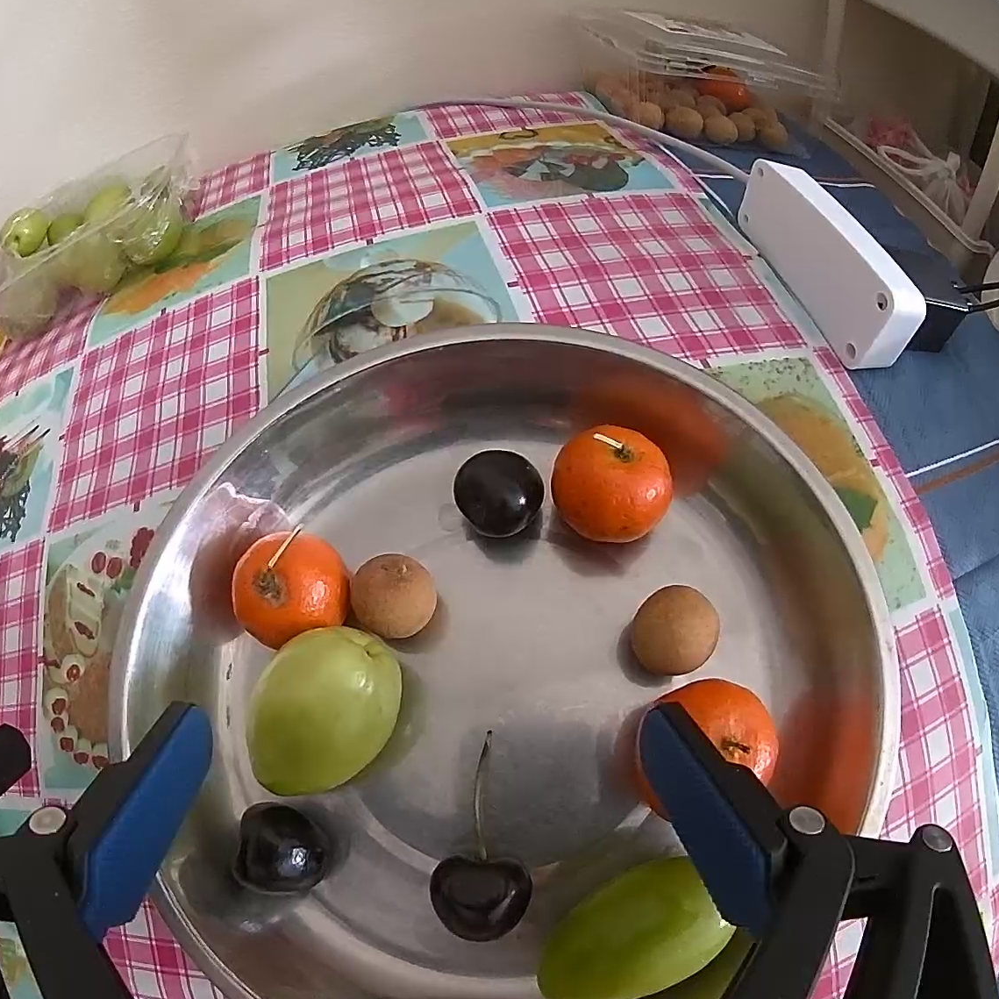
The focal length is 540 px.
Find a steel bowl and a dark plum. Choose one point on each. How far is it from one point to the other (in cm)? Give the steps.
Steel bowl: at (348, 968), depth ≈ 12.2 cm
Dark plum: at (500, 489), depth ≈ 15.5 cm
Gap in the image plane ≈ 14.7 cm
Depth gap = 15.5 − 12.2 = 3.3 cm
Distance = √(gap in the image plane² + depth gap²) = √(14.7² + 3.3²) = 15.1 cm
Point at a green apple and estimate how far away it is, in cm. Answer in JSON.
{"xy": [324, 707], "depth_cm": 12.7}
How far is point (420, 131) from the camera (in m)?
0.293
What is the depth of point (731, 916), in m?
0.060
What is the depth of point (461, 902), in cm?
11.7
